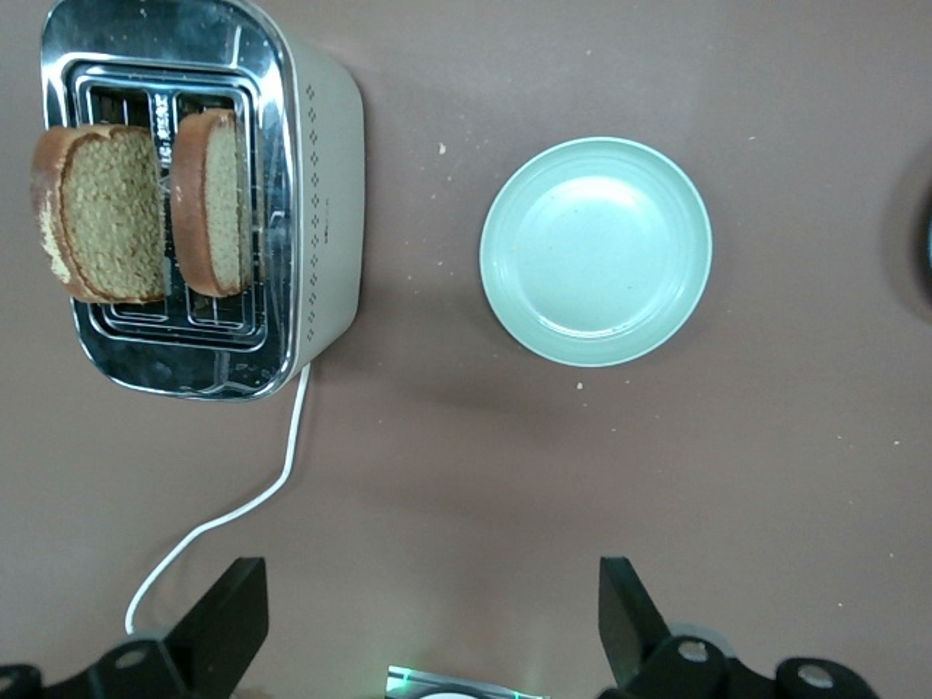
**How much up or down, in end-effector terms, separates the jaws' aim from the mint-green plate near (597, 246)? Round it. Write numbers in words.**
up by thirteen centimetres

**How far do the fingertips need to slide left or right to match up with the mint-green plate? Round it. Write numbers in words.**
right by twelve centimetres

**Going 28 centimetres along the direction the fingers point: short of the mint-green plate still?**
yep

